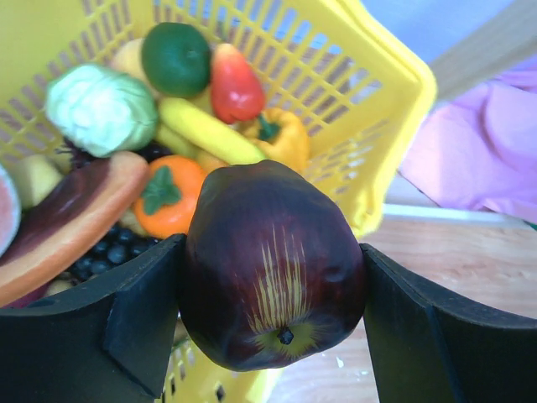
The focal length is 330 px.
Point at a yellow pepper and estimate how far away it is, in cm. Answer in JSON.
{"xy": [278, 132], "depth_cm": 36.2}
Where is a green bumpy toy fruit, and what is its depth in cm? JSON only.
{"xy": [176, 52], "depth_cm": 32.1}
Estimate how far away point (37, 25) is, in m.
0.274
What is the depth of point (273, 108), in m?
0.376
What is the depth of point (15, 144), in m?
0.331
